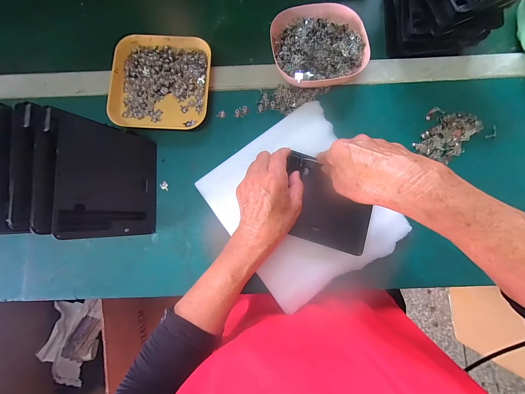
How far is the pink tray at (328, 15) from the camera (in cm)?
33.1
